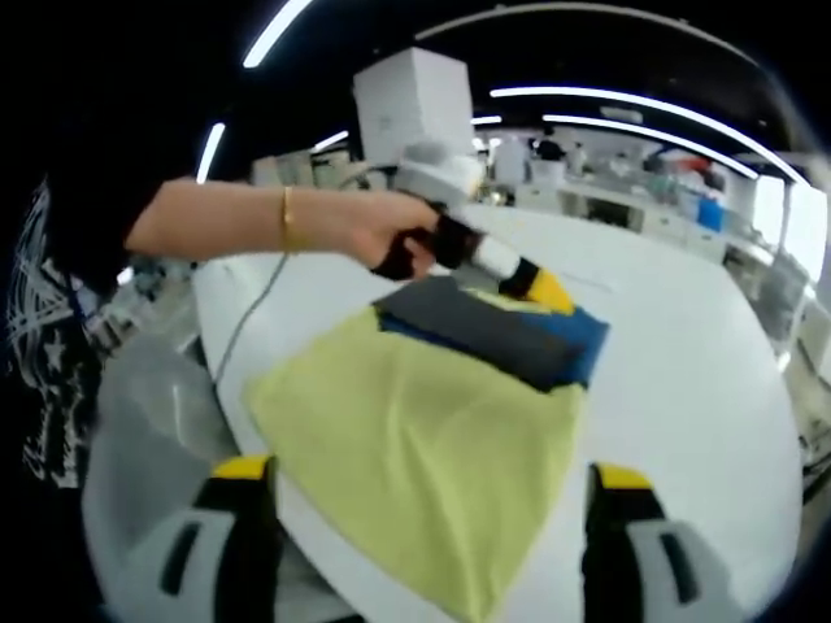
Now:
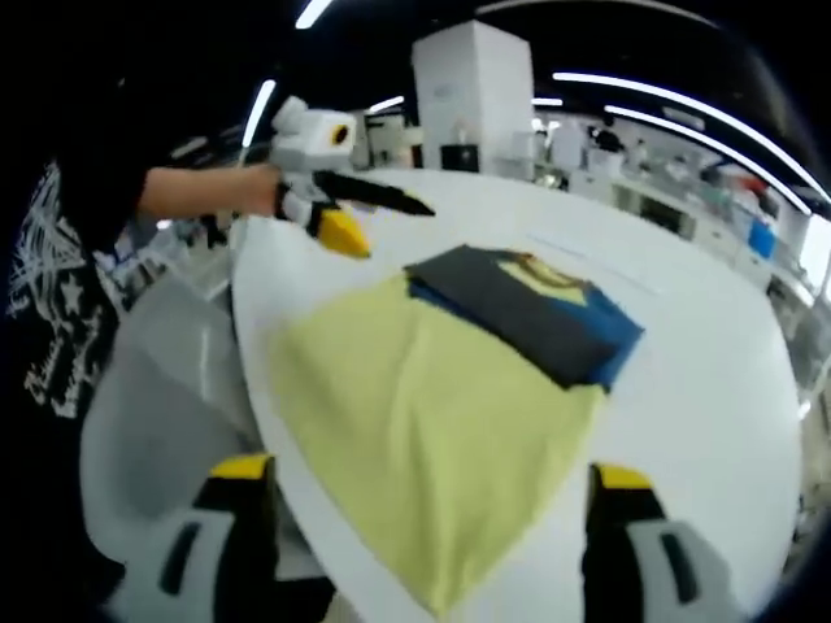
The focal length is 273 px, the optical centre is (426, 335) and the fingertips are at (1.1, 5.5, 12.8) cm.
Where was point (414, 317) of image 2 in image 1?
[390, 349]
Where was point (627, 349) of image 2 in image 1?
[597, 346]
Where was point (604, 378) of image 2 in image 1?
[580, 376]
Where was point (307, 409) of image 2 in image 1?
[301, 451]
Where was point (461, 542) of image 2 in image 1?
[481, 554]
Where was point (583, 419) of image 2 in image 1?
[569, 418]
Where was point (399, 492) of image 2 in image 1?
[410, 518]
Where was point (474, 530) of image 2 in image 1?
[491, 541]
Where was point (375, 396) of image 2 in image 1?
[367, 429]
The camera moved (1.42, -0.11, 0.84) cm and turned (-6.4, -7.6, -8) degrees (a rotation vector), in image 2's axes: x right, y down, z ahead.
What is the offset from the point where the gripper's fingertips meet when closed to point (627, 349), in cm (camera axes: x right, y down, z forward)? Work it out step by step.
Same point in image 1: (597, 346)
Lens distortion: too large to triangulate
Depth ≈ 25.2 cm
Right of the camera ≈ 23.3 cm
Down from the camera ≈ 1.7 cm
From the fingertips = (right, down, depth) - fingertips = (23.3, 1.7, 25.2) - (1.1, 5.5, 12.8) = (22.2, -3.8, 12.4) cm
Between the fingers? no
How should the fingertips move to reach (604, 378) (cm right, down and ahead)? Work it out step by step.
Same point in image 1: (580, 376)
Lens distortion: too large to triangulate
Depth ≈ 22.4 cm
Right of the camera ≈ 17.5 cm
Down from the camera ≈ 4.2 cm
From the fingertips = (right, down, depth) - fingertips = (17.5, 4.2, 22.4) - (1.1, 5.5, 12.8) = (16.4, -1.3, 9.6) cm
Between the fingers? no
